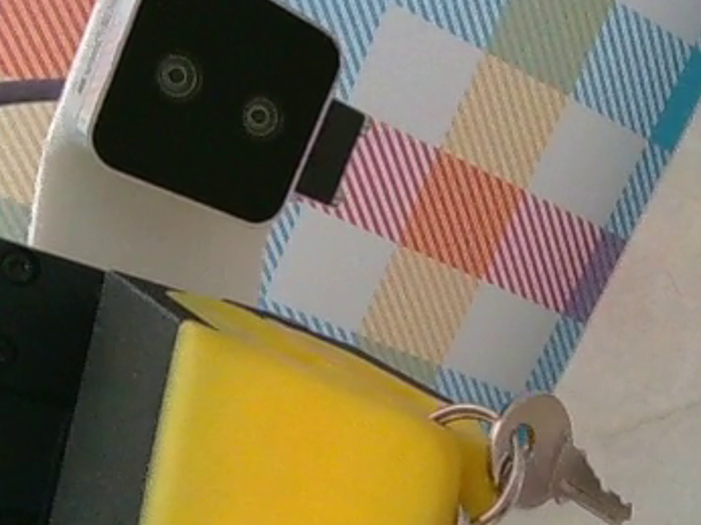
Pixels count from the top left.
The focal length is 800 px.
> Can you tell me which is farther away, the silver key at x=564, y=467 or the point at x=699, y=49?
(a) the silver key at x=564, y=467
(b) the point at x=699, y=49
(b) the point at x=699, y=49
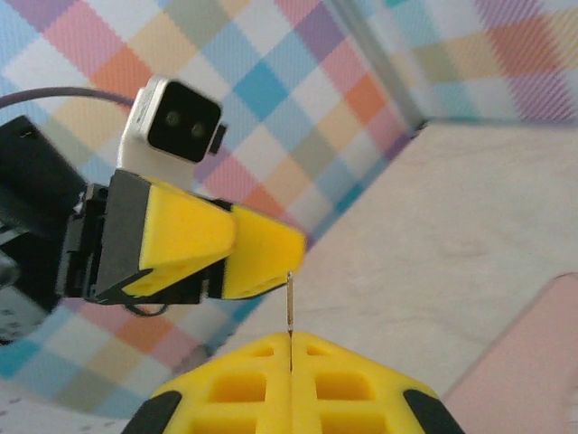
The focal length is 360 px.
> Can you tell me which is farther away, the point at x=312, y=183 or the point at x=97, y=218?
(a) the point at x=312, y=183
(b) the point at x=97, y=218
(a) the point at x=312, y=183
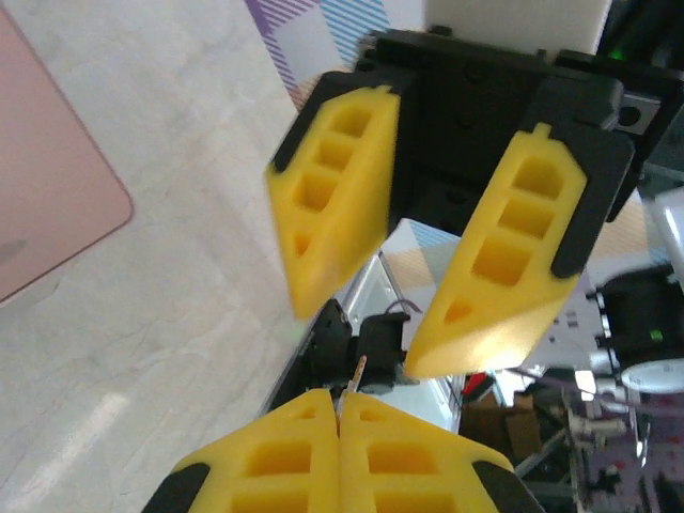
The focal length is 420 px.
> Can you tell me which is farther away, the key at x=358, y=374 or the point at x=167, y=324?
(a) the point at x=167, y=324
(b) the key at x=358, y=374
(b) the key at x=358, y=374
